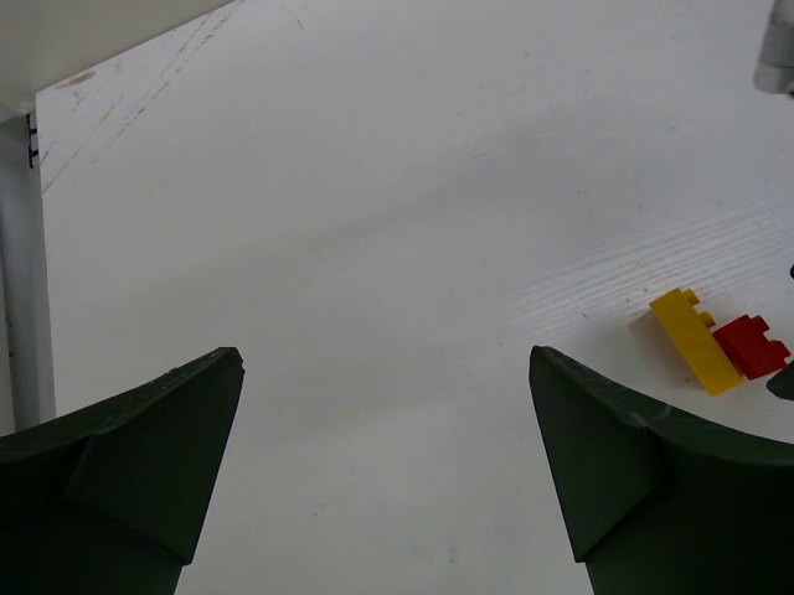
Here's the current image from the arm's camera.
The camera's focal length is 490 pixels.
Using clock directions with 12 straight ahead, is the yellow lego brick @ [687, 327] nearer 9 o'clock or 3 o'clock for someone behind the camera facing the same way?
3 o'clock
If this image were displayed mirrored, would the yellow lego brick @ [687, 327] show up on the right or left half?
left
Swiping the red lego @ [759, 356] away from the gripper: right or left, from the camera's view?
right
